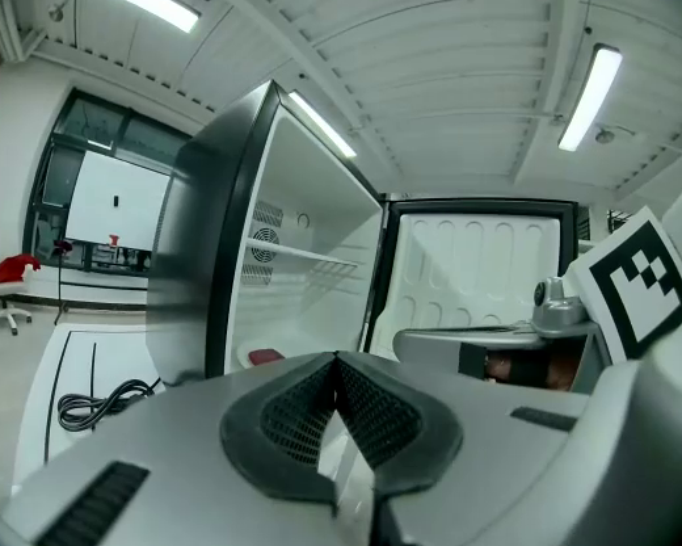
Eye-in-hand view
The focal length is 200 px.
For this image, determine the depth of point (310, 314). (in cm) Answer in JSON.
Answer:
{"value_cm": 58.1}
camera to point (474, 198) distance pls
(in cm) Answer in JSON.
Answer:
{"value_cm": 35.9}
Quick sanity check: point (274, 137) more than 9.7 centimeters out from the camera? Answer in JSON.
Answer:
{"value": true}
How far is it from point (474, 198) over to point (446, 113)? (in cm) Answer in JSON.
Answer:
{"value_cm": 221.6}
